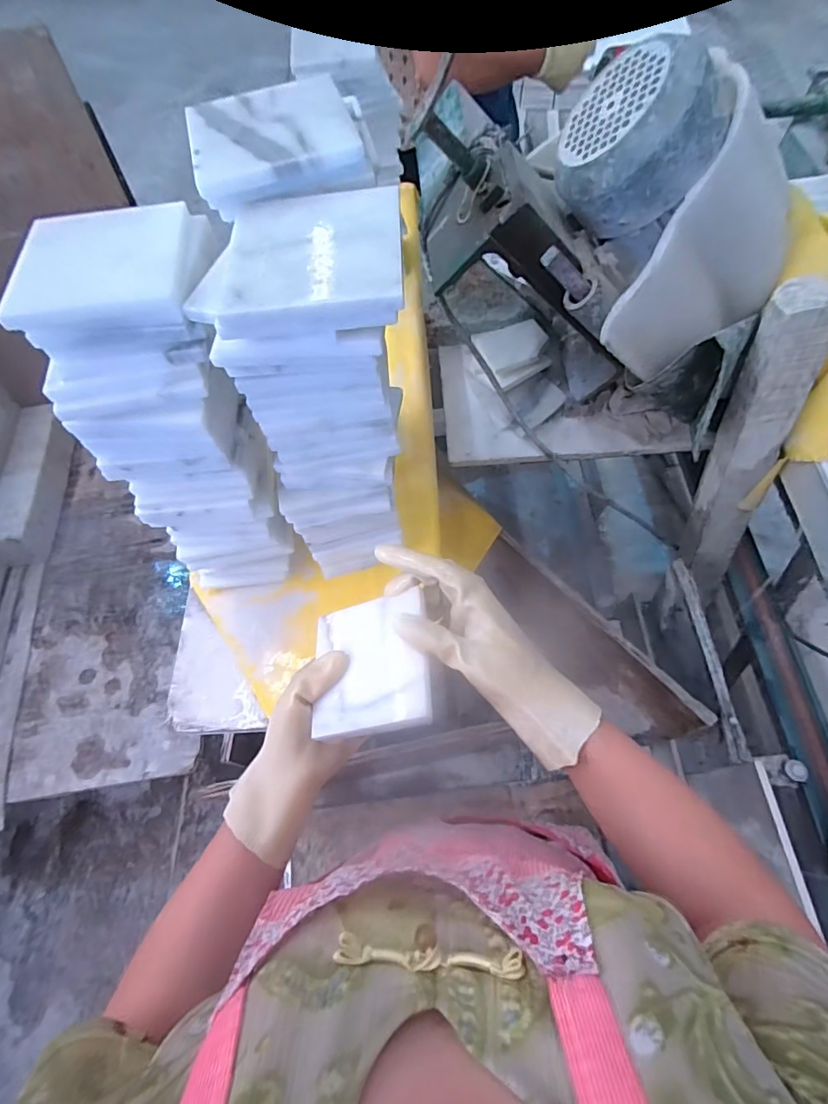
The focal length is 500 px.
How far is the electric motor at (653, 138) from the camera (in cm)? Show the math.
Endpoints: (707, 48), (576, 220)
True size: about 21.8 cm
Size in pixels = sqrt((707 - 576)^2 + (220 - 48)^2) = 216 px
Distance from the camera = focal length * true size / size in pixels = 500 * 21.8 / 216 = 50.5 cm
